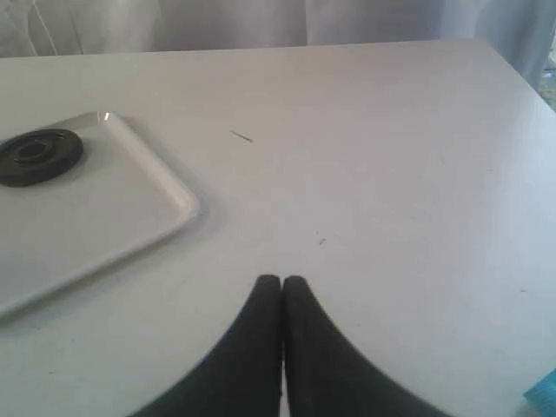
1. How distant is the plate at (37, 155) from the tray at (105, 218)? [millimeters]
around 125 mm
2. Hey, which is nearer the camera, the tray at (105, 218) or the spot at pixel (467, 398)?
the spot at pixel (467, 398)
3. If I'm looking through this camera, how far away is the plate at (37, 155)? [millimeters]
around 446 mm
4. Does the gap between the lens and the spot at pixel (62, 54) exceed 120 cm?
no
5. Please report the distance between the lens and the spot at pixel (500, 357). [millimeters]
around 265 mm
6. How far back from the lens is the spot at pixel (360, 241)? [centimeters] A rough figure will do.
around 35 cm
